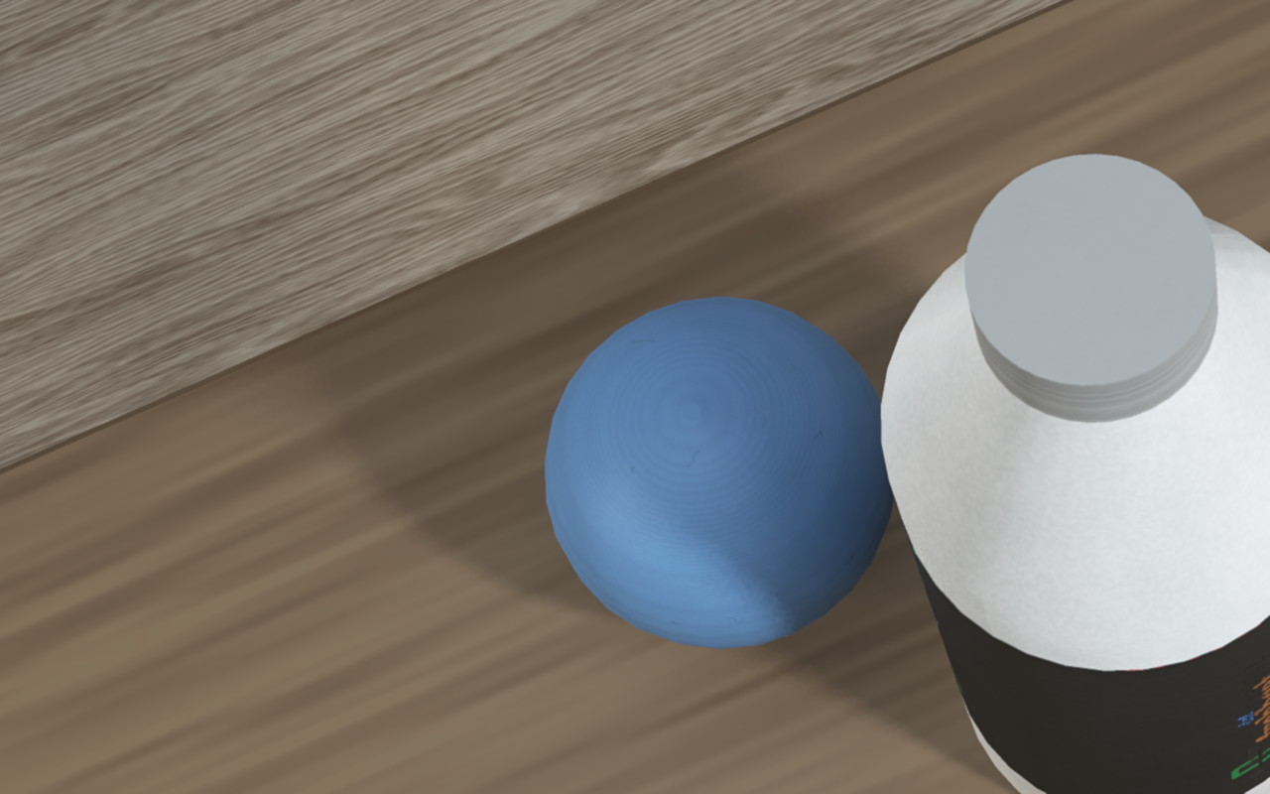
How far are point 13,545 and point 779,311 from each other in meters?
0.149

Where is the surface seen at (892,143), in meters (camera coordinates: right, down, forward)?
(0.045, -0.044, 0.614)

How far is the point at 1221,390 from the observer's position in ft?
1.437

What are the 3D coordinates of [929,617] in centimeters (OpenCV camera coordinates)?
(4.9, 3.7, 58.3)

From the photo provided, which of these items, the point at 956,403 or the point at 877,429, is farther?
the point at 877,429

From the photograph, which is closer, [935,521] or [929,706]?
[935,521]

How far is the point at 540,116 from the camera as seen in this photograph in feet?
5.433

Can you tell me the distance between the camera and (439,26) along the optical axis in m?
1.683

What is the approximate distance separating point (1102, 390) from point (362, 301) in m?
1.236

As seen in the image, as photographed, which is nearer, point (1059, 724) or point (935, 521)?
point (935, 521)

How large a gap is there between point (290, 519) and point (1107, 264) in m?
0.225

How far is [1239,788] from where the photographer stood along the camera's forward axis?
0.543 m

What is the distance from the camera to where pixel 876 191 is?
24.07 inches

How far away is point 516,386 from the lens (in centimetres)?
61.0

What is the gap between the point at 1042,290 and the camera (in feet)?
1.381

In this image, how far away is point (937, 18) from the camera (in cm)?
163.7
